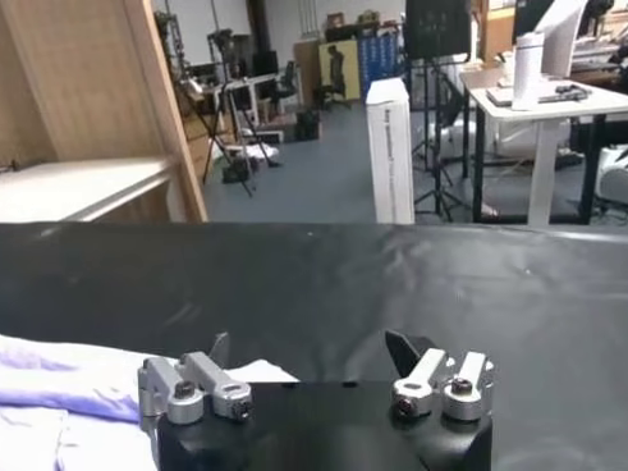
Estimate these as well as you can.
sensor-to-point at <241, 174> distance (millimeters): 3910
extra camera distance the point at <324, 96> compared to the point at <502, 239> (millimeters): 5786
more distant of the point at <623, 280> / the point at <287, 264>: point at <287, 264>
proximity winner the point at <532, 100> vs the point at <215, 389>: point at <215, 389>
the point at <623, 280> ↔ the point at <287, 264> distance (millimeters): 363
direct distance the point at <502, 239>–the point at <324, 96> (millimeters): 6146
